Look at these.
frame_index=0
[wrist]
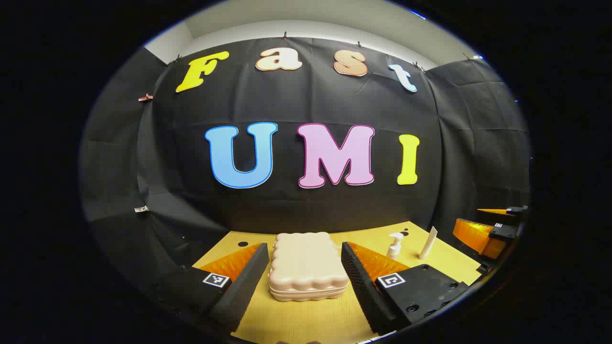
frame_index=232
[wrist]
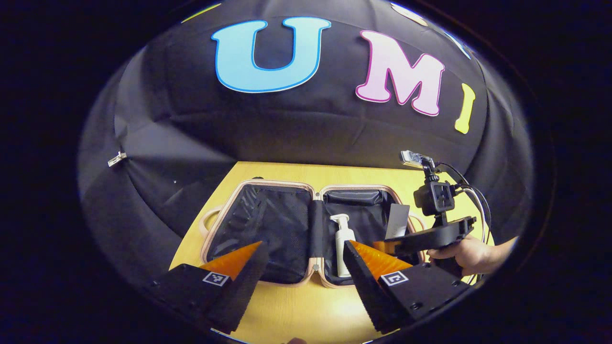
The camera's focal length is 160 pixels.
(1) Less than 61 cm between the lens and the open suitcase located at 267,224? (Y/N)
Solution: Y
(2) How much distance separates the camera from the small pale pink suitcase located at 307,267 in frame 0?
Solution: About 35.1 cm from the camera.
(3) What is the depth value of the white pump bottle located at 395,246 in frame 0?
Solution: Approximately 41.1 cm.
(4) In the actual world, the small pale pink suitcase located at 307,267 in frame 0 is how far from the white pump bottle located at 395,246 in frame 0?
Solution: Around 31.6 cm.
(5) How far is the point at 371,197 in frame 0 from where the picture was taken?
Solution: 72.5 cm from the camera.
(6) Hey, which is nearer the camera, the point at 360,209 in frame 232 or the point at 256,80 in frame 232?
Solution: The point at 256,80 in frame 232, it seems.
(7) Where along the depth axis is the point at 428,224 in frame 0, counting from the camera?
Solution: I'd say 81.0 cm.
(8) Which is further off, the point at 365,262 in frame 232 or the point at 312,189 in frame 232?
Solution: My answer is the point at 312,189 in frame 232.
